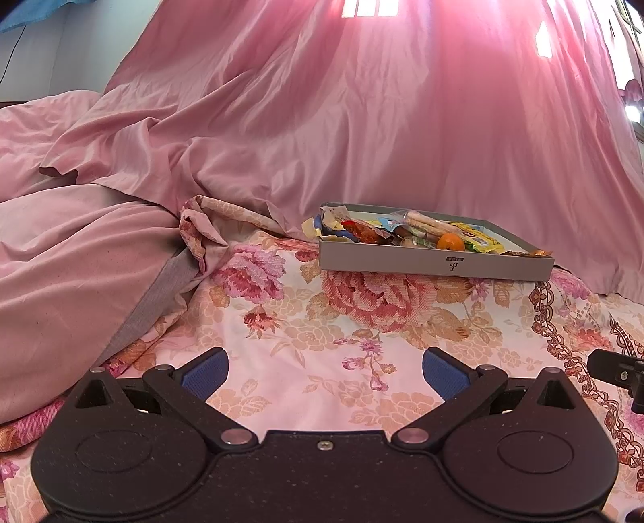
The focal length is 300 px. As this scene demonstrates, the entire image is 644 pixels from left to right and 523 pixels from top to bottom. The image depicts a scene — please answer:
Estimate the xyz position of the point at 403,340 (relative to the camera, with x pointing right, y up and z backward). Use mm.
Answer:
(90, -72, -330)

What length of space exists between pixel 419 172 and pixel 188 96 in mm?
578

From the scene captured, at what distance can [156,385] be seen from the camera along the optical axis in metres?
0.08

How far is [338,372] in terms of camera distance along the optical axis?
0.921ft

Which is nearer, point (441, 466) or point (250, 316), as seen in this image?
point (441, 466)

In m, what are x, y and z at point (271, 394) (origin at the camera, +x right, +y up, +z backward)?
(-0.044, -0.098, -0.236)

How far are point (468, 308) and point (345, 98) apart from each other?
1.624 ft

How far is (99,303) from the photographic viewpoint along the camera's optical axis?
0.22m

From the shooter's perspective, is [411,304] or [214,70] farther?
[214,70]

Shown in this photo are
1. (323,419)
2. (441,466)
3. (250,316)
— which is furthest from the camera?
(250,316)

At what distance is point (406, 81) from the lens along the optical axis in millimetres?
477

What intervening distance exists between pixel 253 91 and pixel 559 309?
2.370ft

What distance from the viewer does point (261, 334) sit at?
320 mm

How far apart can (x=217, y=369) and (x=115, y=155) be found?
0.51 meters

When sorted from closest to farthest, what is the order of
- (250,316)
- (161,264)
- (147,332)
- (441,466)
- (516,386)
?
(441,466) < (516,386) < (147,332) < (161,264) < (250,316)

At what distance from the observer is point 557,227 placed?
558 mm

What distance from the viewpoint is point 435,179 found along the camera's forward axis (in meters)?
0.57

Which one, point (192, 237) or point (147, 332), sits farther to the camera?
point (192, 237)

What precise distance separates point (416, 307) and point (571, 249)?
0.52 metres

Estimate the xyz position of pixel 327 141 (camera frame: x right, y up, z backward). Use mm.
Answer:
(7, 280, -580)

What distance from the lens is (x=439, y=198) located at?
1.929 ft

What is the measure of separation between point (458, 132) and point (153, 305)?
2.139 ft

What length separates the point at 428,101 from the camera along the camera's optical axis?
1.598ft
